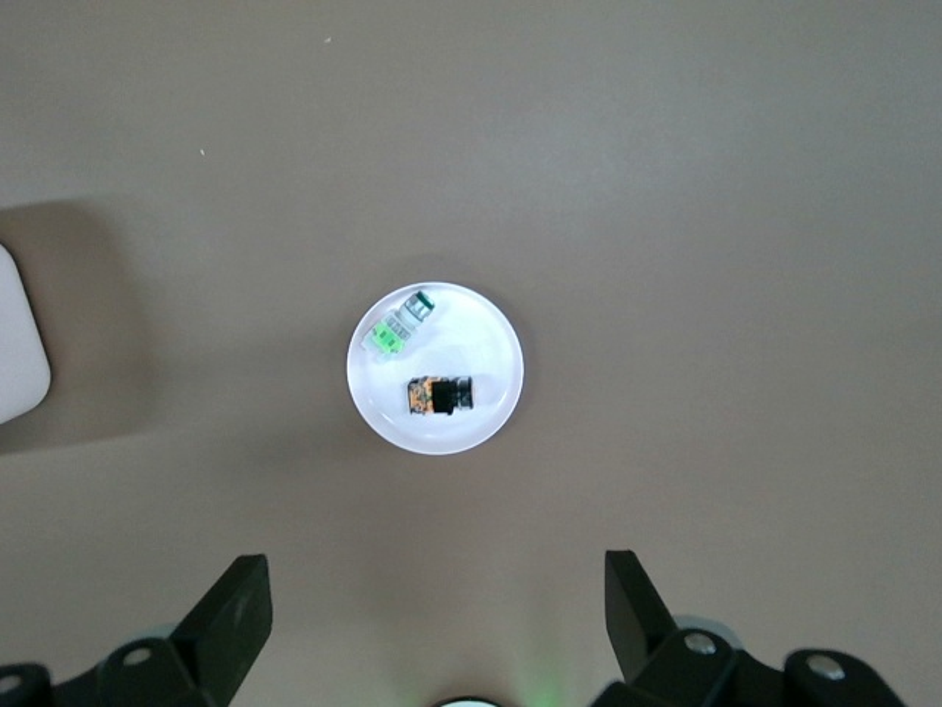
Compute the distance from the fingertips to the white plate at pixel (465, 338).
44.5cm in a straight line.

